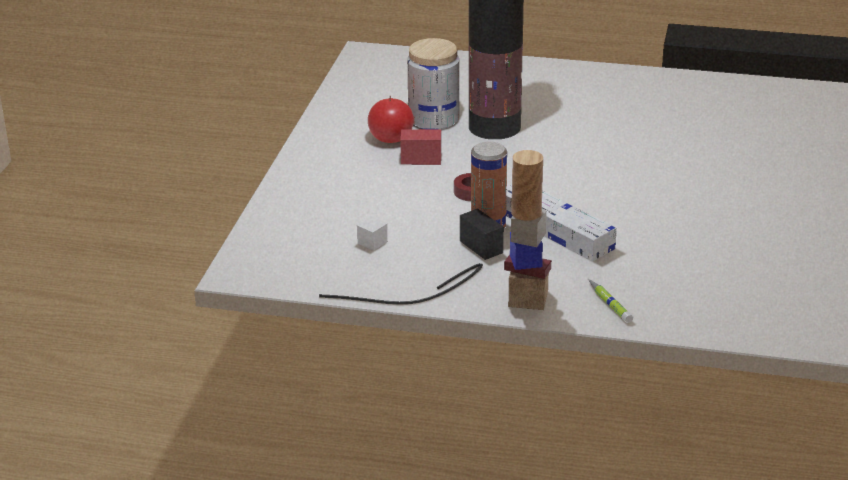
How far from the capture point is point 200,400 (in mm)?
3057

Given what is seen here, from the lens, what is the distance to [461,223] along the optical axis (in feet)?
7.789

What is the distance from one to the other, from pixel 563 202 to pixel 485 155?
155 millimetres

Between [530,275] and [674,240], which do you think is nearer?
[530,275]

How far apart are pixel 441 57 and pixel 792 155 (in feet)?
1.934

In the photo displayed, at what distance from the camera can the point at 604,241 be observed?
2.342m

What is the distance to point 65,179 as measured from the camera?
378.3 cm

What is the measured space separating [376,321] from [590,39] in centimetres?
231.2

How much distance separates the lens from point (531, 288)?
87.47 inches

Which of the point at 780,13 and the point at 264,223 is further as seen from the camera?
the point at 780,13

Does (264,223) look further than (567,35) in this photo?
No

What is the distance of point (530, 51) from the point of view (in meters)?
4.344

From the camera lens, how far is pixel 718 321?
221.0 cm

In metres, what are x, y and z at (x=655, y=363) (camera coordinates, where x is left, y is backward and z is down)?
(-0.451, -3.139, 0.241)

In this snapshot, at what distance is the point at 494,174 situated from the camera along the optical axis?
92.55 inches

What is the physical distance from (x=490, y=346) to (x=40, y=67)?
1731mm

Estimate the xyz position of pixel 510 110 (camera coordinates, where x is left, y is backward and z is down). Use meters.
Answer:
(-0.142, -2.641, -0.212)
